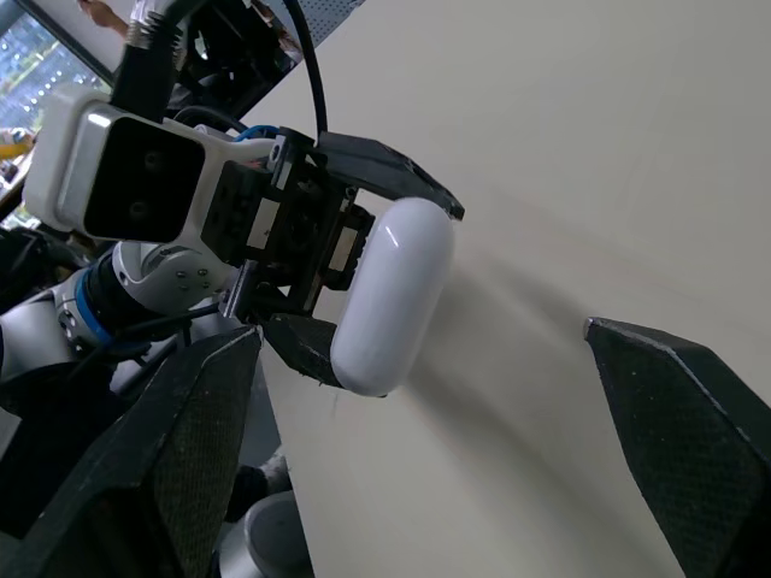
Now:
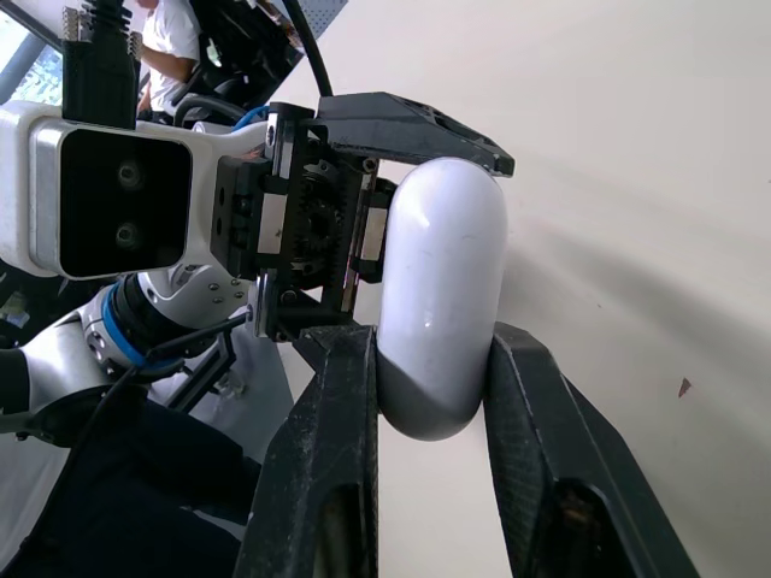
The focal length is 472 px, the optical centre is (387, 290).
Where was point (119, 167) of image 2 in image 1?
[147, 153]
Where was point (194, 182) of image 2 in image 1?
[203, 173]
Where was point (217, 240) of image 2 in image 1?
[211, 228]
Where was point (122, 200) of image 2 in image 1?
[142, 181]
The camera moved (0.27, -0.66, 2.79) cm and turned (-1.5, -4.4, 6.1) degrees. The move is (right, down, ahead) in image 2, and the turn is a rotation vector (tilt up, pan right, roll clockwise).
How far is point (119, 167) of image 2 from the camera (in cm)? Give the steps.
Same point in image 1: (147, 153)
Lens distortion: small
Without the rotation = (147, 153) rotated by (1.5, 4.4, -6.1) degrees = (176, 168)
Shift in x = 176 - 119 = 57 px
Pixels from centre = 176 - 387 = -211 px
Depth = (focal length · move right - pixels from centre · move ahead) / shift = (472 · 0.27 - (-211) · 2.79) / 57 = (127.44 - (-588.69)) / 57 = 716.13 / 57 = 12.6 cm
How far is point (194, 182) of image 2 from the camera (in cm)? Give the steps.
Same point in image 1: (203, 173)
Lens distortion: small
Without the rotation = (203, 173) rotated by (1.5, 4.4, -6.1) degrees = (231, 181)
Shift in x = 231 - 194 = 37 px
Pixels from centre = 231 - 387 = -156 px
Depth = (focal length · move right - pixels from centre · move ahead) / shift = (472 · 0.27 - (-156) · 2.79) / 37 = (127.44 - (-435.24)) / 37 = 562.68 / 37 = 15.2 cm
